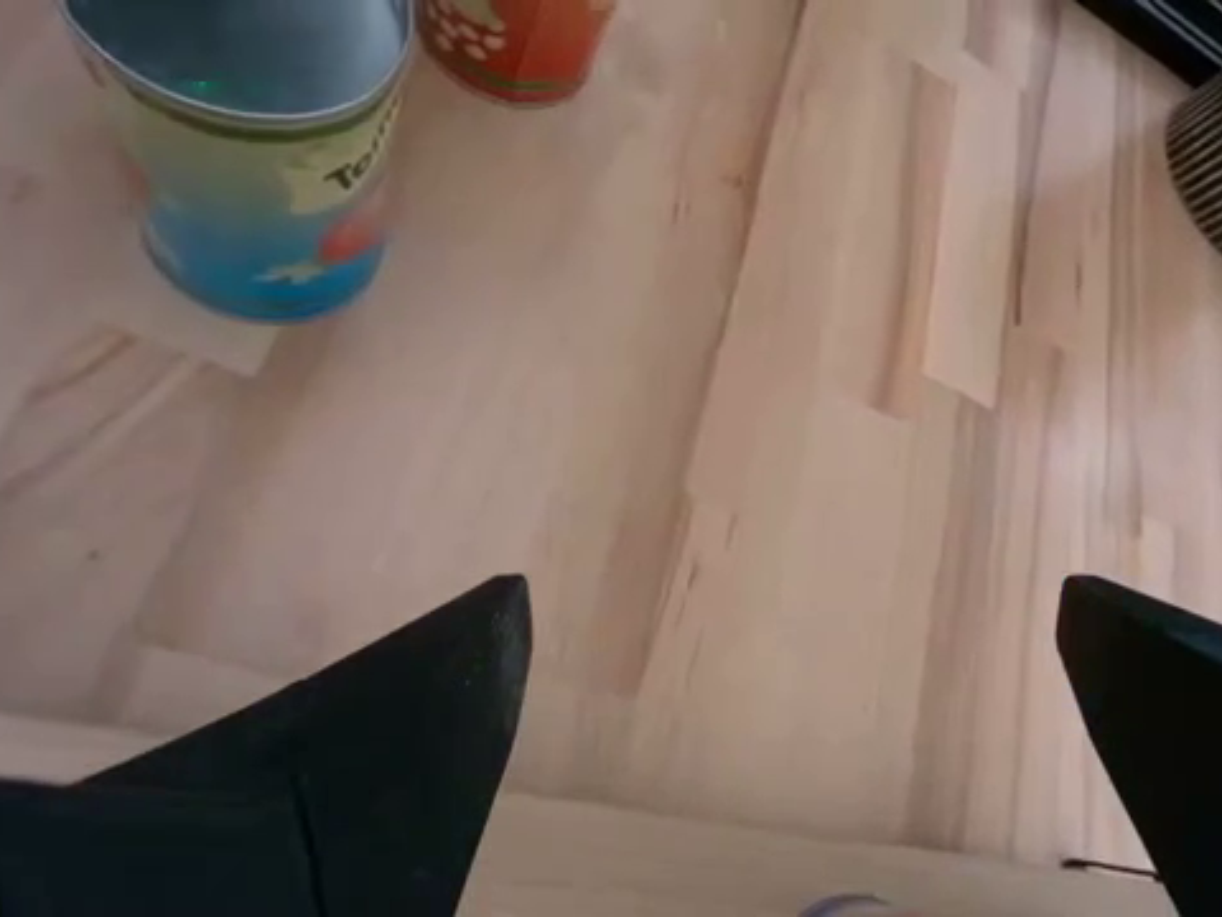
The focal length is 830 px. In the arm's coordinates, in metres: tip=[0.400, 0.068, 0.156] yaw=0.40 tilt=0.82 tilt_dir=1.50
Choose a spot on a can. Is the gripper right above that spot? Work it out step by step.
Can: at (512, 47)
Going straight down, the gripper lands at: (520, 697)
Offset right in the image: about -0.031 m
Offset up in the image: about 0.215 m
Image right, in the arm's axes = (cos(yaw), sin(yaw)) = (cos(0.40), sin(0.40)) = (0.921, 0.389)
Image up, in the arm's axes = (-sin(yaw), cos(yaw)) = (-0.389, 0.921)
Move = offset right * image right + offset up * image up = -0.031 * (0.921, 0.389) + 0.215 * (-0.389, 0.921) = (-0.112, 0.186) m
Target = tip + move = (0.400, 0.068) + (-0.112, 0.186) = (0.288, 0.254) m
Distance to move = sqrt((-0.112)^2 + 0.186^2) = 0.217 m
Lined up (within 0.02 m)? 0.217 >= 0.02, so no
